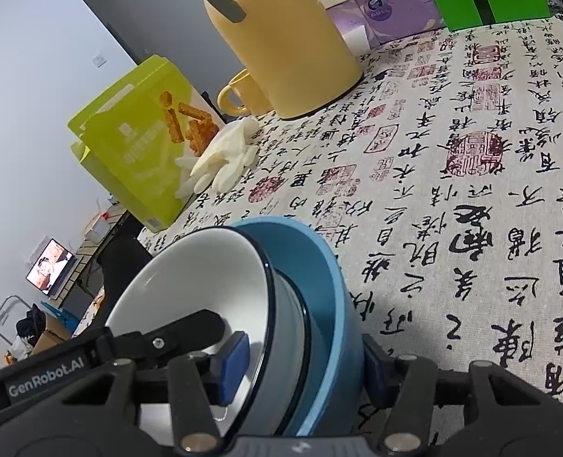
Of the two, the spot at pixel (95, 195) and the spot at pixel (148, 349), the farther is the spot at pixel (95, 195).
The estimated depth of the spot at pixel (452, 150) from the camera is 24.6 centimeters.
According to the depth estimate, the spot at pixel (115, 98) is 42.6 centimeters from the camera.
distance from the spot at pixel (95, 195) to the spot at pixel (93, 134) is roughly 222.0 centimeters
